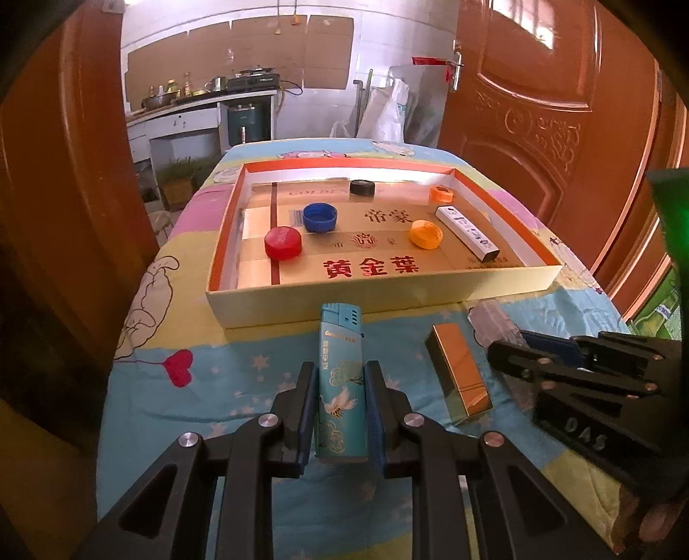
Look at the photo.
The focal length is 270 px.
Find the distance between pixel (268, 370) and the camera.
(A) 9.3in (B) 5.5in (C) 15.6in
(B) 5.5in

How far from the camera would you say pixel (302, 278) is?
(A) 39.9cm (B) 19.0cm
(B) 19.0cm

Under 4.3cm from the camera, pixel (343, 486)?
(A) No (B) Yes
(A) No

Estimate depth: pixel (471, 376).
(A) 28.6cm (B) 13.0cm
(B) 13.0cm

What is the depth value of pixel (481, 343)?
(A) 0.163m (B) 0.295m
(A) 0.163m

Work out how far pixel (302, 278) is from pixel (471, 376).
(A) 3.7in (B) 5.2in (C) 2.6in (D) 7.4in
(B) 5.2in

